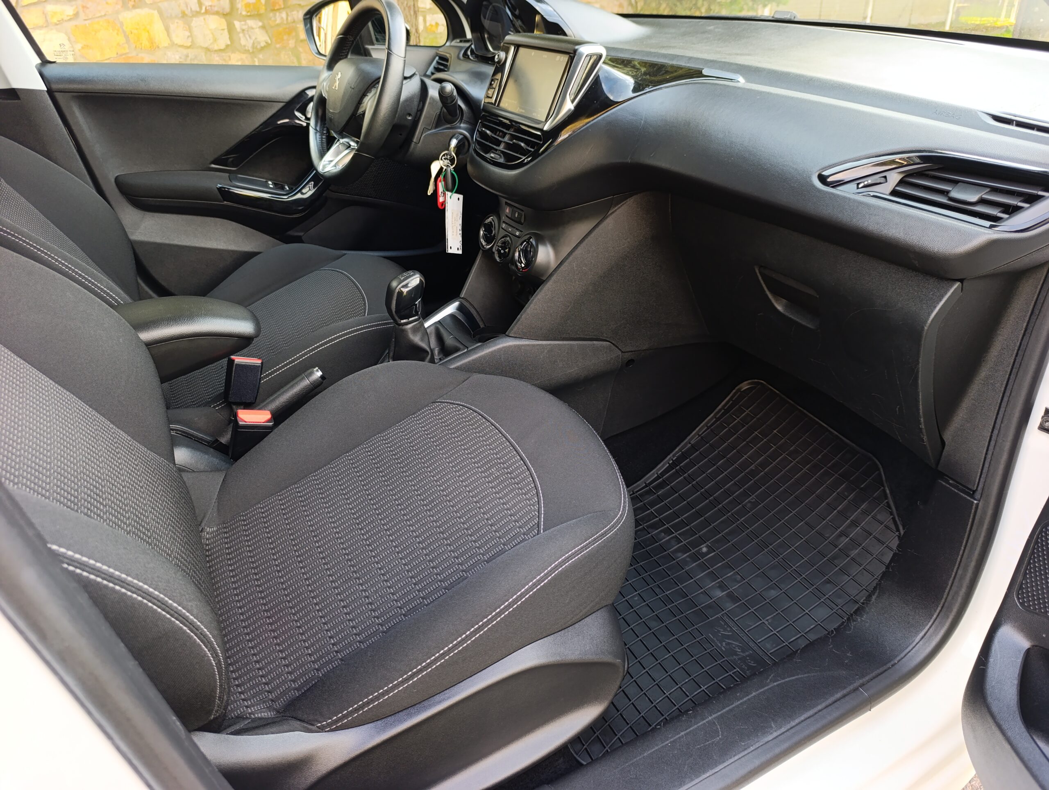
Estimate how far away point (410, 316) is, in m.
1.092
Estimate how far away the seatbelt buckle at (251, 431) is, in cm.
95.0
